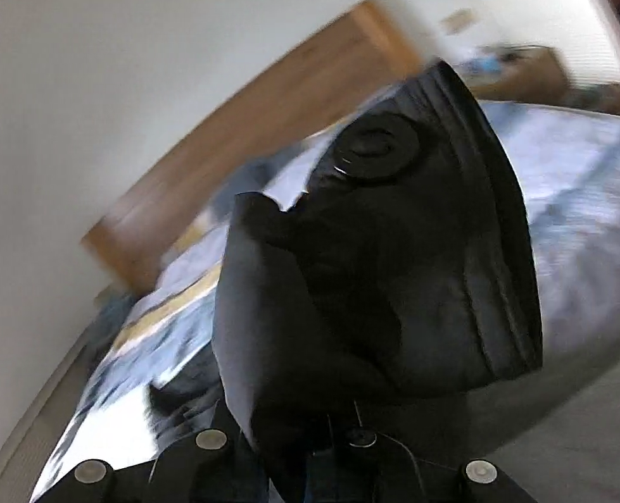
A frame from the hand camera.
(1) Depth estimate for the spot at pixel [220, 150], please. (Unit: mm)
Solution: 1736 mm
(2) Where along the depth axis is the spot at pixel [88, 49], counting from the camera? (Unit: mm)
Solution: 1522 mm
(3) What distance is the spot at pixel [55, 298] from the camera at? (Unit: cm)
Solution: 190.5 cm
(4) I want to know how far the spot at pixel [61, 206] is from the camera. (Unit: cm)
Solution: 181.5 cm
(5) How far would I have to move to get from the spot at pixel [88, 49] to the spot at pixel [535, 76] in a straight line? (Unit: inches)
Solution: 81.2 in
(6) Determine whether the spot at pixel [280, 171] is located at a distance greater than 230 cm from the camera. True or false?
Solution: False
